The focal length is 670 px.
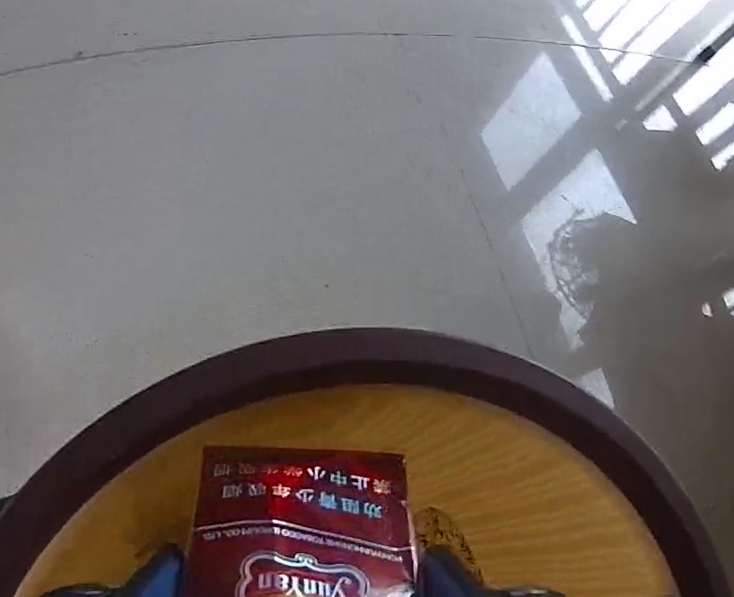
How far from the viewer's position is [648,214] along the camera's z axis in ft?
3.374

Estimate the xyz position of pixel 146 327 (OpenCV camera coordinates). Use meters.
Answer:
(-0.239, 0.028, 0.705)

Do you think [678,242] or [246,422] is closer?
[246,422]

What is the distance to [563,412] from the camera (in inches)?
7.63

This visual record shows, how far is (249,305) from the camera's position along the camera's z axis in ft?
2.467

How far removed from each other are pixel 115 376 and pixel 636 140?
0.922 metres

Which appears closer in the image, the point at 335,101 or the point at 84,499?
the point at 84,499

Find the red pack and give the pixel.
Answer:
[303, 585]

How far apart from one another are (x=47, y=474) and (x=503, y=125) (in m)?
0.938

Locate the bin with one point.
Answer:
[658, 469]

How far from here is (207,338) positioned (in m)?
0.723

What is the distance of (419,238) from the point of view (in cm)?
86.0

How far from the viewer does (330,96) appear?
90.3cm

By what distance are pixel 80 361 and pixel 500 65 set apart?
0.783 metres

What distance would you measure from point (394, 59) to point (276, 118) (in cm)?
22.9

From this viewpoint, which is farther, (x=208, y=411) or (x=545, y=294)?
(x=545, y=294)

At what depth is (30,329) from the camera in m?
0.661

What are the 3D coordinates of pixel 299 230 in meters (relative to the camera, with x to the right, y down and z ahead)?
(-0.081, -0.083, 0.807)

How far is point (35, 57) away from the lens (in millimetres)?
786
